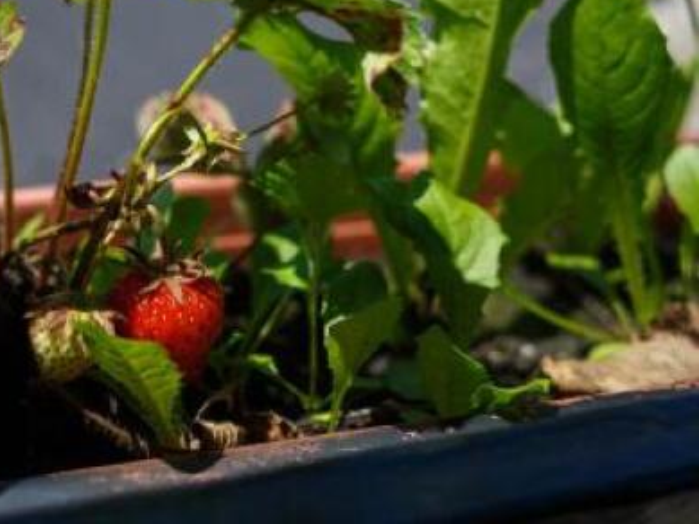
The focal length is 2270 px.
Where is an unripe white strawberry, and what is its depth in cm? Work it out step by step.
Pixel: (63, 341)
Edges: (44, 379), (79, 311)
Apparent span = √((79 − 44)² + (379 − 311)²) = 76 px
Real span ≈ 1.7 cm
Depth = focal length × real span / apparent span = 2270 × 1.7 / 76 = 50.8 cm
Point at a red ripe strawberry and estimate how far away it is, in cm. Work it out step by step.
Pixel: (173, 314)
Edges: (117, 284), (216, 338)
Apparent span = √((216 − 117)² + (338 − 284)²) = 113 px
Real span ≈ 2.5 cm
Depth = focal length × real span / apparent span = 2270 × 2.5 / 113 = 50.2 cm
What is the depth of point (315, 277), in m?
0.57
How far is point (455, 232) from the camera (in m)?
0.55
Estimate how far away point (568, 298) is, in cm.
69.2
